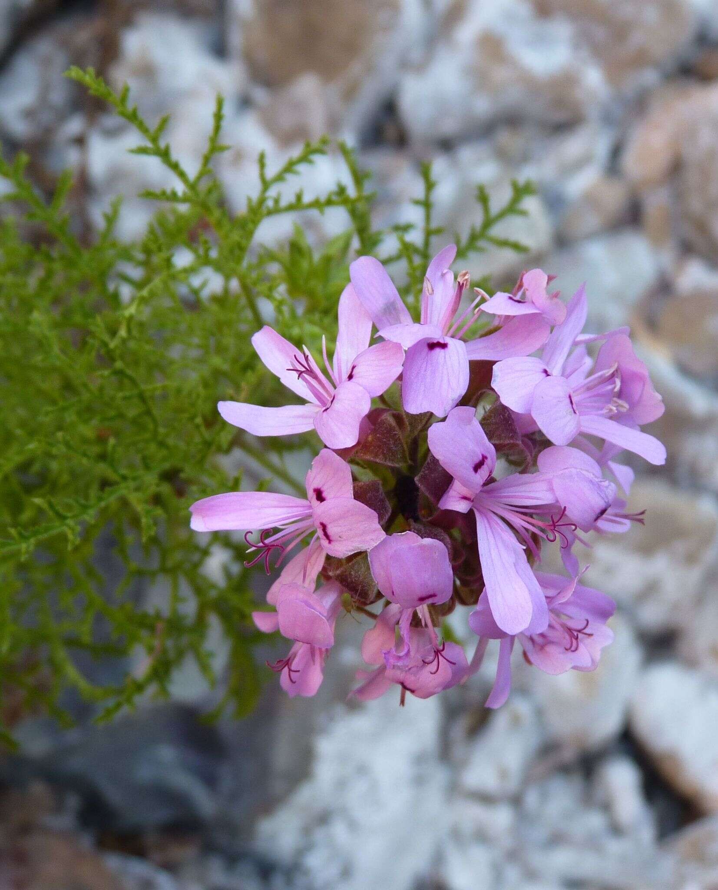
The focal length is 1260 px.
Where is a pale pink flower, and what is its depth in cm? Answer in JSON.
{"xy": [438, 331], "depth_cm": 13.2}
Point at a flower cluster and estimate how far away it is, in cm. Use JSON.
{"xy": [444, 480], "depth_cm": 13.4}
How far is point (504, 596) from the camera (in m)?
0.129
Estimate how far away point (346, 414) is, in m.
0.129
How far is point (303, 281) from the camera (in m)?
0.175
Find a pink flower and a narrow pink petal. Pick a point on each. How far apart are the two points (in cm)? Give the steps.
Pink flower: at (496, 518), depth: about 13.5 cm
Narrow pink petal: at (503, 573), depth: about 13.0 cm
Gap across the image: about 0.5 cm
Depth gap = 13.5 - 13.0 = 0.5 cm
Straight-line distance = sqrt(gap across the image^2 + depth gap^2) = sqrt(0.5^2 + 0.5^2) = 0.7 cm
